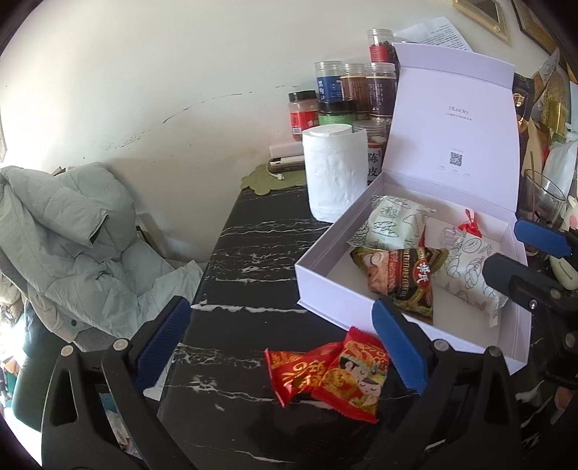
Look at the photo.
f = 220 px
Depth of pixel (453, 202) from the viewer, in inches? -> 9.6 in
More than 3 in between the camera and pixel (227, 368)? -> Yes
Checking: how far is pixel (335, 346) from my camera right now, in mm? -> 166 mm
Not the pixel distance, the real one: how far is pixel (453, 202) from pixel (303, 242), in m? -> 0.228 m
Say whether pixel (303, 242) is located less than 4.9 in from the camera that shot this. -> No
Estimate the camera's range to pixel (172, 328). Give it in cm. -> 8.5 cm
